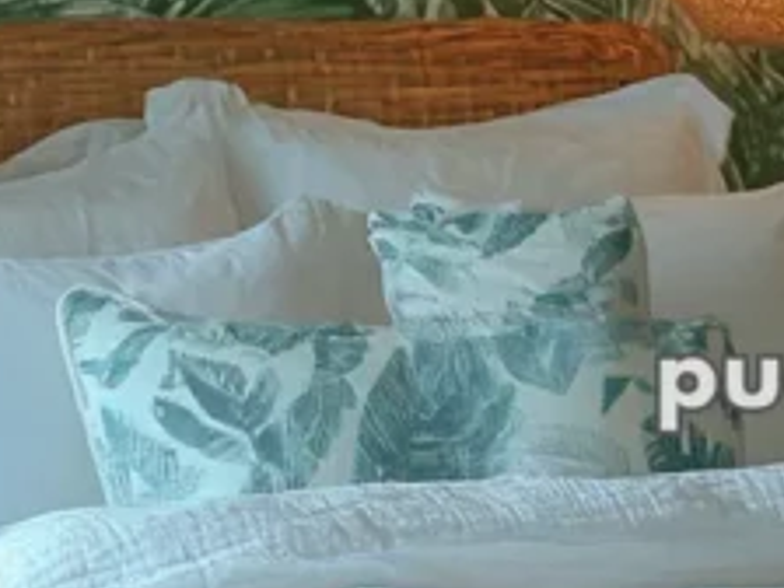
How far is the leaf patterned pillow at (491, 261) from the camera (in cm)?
439.1
